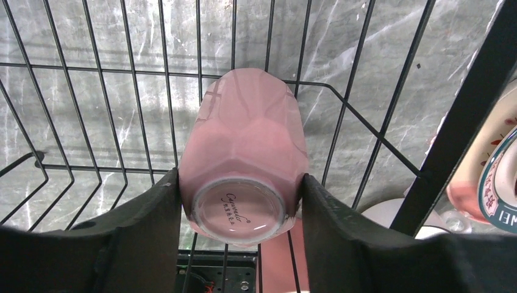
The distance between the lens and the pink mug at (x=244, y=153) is 5 in.
